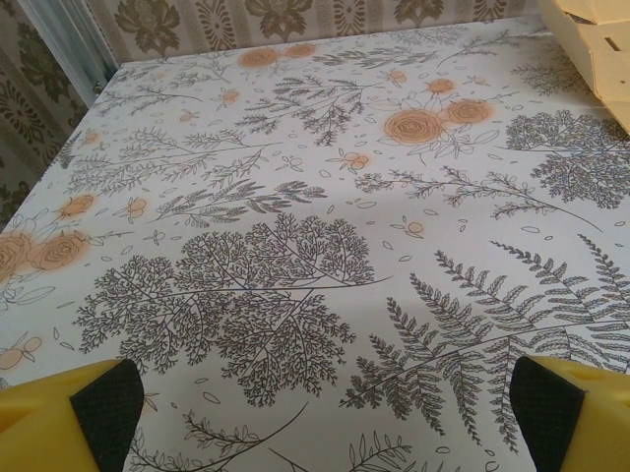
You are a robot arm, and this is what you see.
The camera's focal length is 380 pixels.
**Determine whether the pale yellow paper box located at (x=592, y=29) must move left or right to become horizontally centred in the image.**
Left

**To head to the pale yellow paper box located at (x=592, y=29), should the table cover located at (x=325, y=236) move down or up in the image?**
Up

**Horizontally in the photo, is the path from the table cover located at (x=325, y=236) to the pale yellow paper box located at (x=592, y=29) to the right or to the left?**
Right

